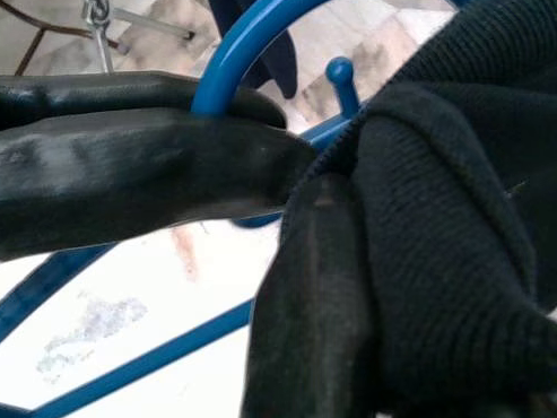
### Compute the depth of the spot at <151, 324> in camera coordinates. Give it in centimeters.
It's about 94.2 centimetres away.

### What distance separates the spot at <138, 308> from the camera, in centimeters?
It's roughly 96.1 centimetres from the lens.

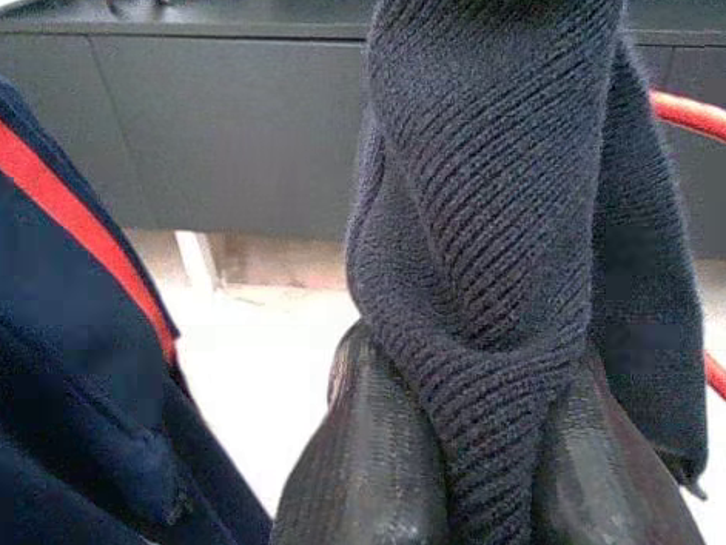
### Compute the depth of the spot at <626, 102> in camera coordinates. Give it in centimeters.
It's about 8.2 centimetres away.

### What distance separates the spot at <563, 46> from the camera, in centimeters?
It's roughly 6.5 centimetres from the lens.

